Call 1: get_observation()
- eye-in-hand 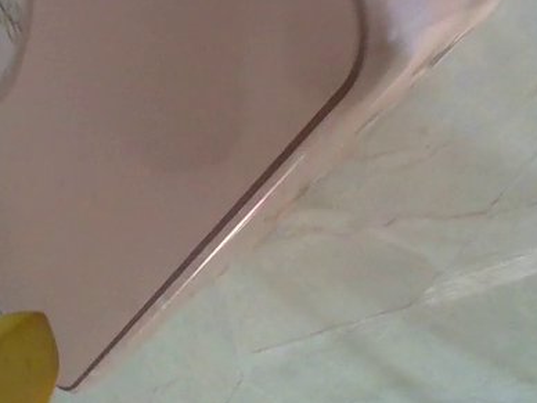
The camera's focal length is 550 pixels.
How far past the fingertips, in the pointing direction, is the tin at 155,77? 3.6 cm
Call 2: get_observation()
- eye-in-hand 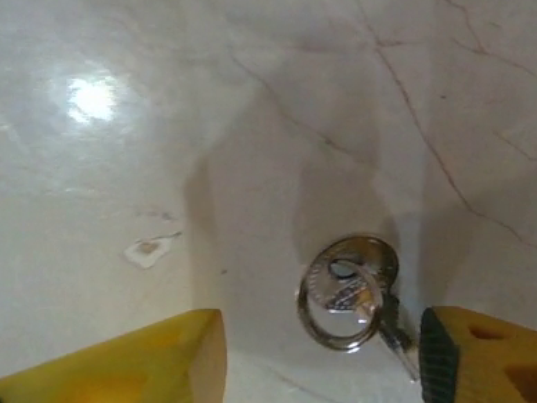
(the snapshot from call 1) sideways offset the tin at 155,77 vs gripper left: 3.4 cm
